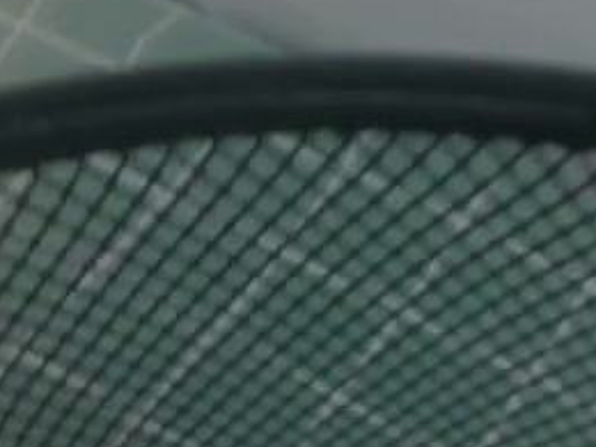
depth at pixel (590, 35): 39.5 centimetres
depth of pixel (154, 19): 51.6 centimetres
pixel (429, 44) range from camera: 44.1 centimetres
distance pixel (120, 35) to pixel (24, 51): 4.4 centimetres
